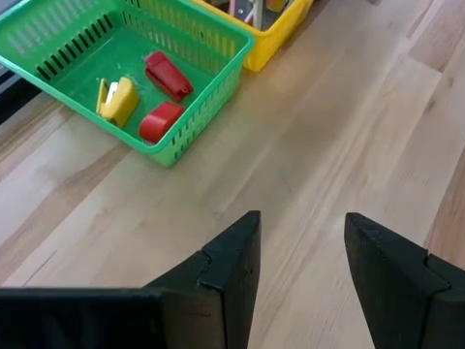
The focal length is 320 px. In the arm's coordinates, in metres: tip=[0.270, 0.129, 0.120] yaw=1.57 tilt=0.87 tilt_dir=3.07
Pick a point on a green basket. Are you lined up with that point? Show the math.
Green basket: at (71, 43)
Where the gripper would land if it went straight down: (277, 291)
Offset right in the picture ≈ -0.171 m
Offset up in the picture ≈ 0.181 m
Picture right, in the arm's axes = (cos(yaw), sin(yaw)) = (cos(1.57), sin(1.57)) = (0.001, 1.000)
Picture up, in the arm's axes = (-sin(yaw), cos(yaw)) = (-1.000, 0.001)
Move = offset right * picture right + offset up * picture up = -0.171 * (0.001, 1.000) + 0.181 * (-1.000, 0.001) = (-0.181, -0.171) m
New position = tip + move = (0.270, 0.129) + (-0.181, -0.171) = (0.089, -0.042) m
Length of the move = sqrt((-0.181)^2 + (-0.171)^2) = 0.249 m
Lined up (within 0.02 m)? 0.249 >= 0.02, so no
